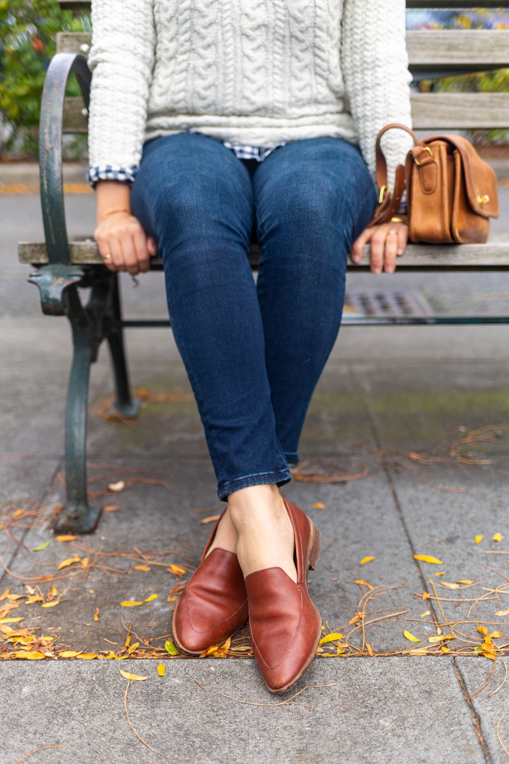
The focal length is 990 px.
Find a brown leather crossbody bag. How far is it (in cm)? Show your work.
Pixel: (439, 191)
Opposite edges: (377, 156), (496, 217)
Size in the image = √((496 − 377)² + (217 − 156)²) = 134 px
Real size ≈ 19.1 cm
Depth = focal length × real size / size in the image = 990 × 19.1 / 134 = 141.1 cm
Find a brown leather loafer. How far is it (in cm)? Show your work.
Pixel: (285, 610)
Opposite edges: (275, 691), (298, 506)
Size in the image = √((298 − 275)² + (691 − 506)²) = 186 px
Real size ≈ 22.8 cm
Depth = focal length × real size / size in the image = 990 × 22.8 / 186 = 121.4 cm
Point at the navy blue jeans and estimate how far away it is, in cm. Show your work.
Pixel: (241, 313)
Opposite edges: (250, 160), (253, 484)
Size in the image = √((253 − 250)² + (484 − 160)²) = 324 px
Real size ≈ 43.3 cm
Depth = focal length × real size / size in the image = 990 × 43.3 / 324 = 132.3 cm
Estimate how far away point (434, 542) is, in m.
1.46
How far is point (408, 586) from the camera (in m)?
1.37
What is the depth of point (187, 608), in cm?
127.4
